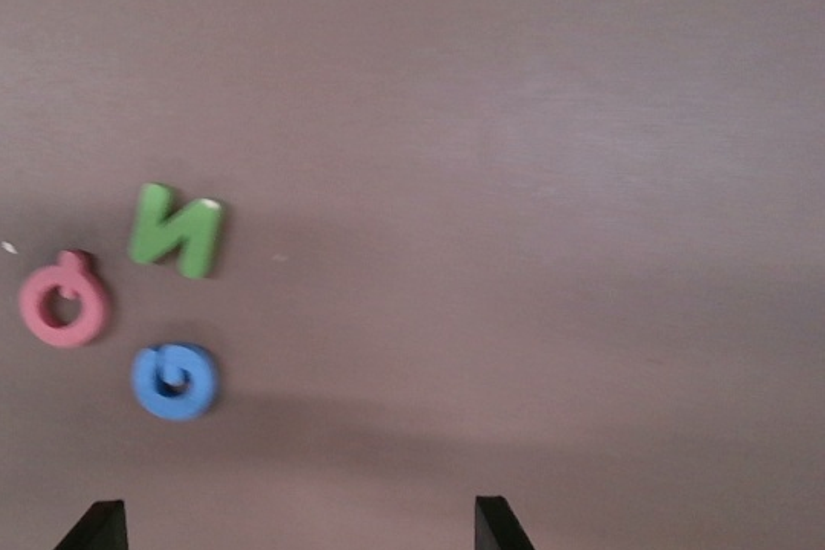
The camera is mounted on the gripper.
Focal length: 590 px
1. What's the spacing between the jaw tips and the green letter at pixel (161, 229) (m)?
0.118 m
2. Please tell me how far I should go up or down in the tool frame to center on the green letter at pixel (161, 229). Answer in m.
up by 0.076 m
